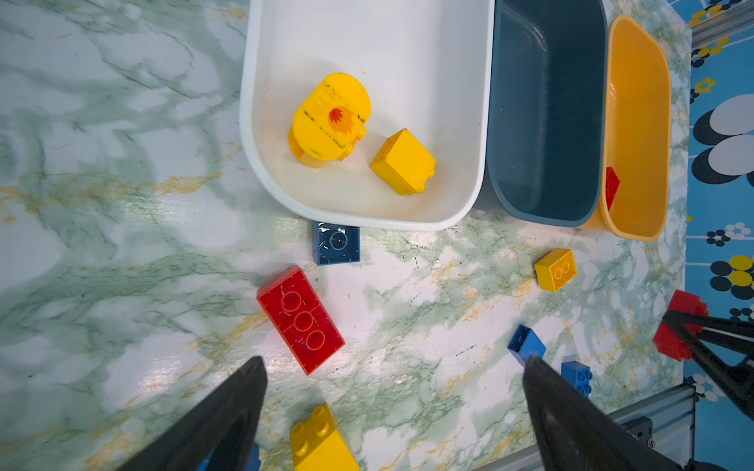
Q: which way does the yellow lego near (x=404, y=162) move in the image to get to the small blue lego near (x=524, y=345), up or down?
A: Down
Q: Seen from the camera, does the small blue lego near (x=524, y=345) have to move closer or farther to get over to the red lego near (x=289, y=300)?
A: Closer
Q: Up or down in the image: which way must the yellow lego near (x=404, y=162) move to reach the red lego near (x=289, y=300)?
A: Down
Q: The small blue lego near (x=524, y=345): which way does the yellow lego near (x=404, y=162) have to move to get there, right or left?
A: Right
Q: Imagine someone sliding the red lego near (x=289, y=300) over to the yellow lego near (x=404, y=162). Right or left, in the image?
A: Right
